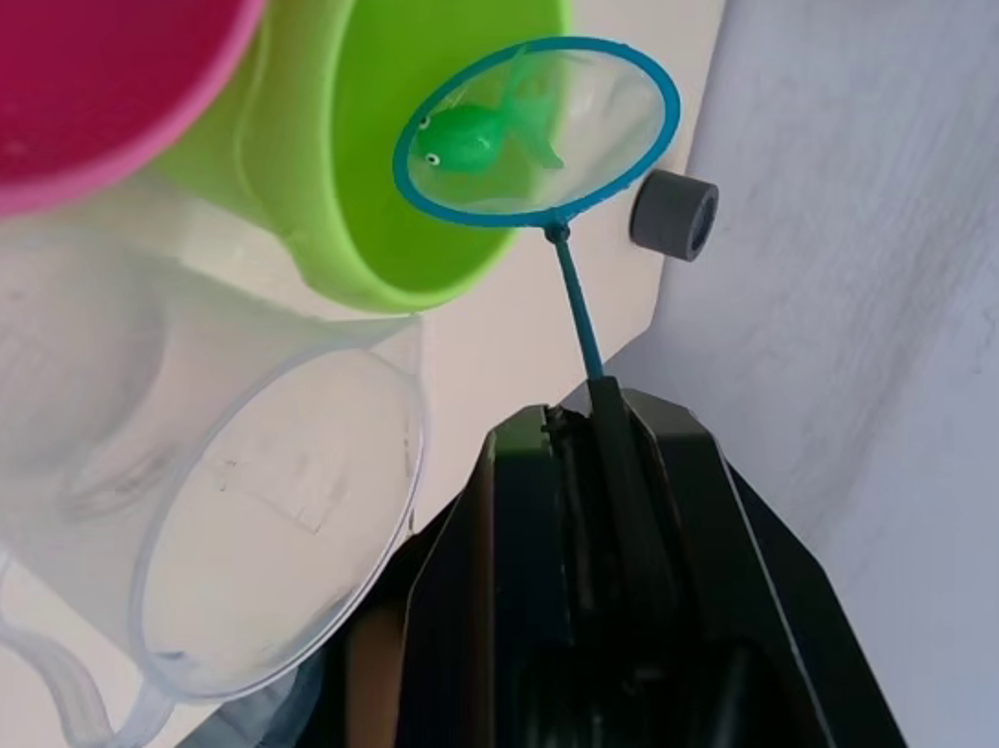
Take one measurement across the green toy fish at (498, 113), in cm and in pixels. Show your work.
Actual size ≈ 3.1 cm
Edge pixels: (432, 115), (555, 112)
Size in the image = √((555 − 432)² + (115 − 112)²) = 123 px
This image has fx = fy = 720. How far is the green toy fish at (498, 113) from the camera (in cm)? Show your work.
Distance from the camera = focal length × actual size / size in the image = 720 × 3.1 / 123 = 18.1 cm
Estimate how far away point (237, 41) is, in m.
0.128
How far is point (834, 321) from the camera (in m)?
0.678
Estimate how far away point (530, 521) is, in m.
0.064
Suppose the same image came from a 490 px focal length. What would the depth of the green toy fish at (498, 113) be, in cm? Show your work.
Distance from the camera = focal length × actual size / size in the image = 490 × 3.1 / 123 = 12.3 cm
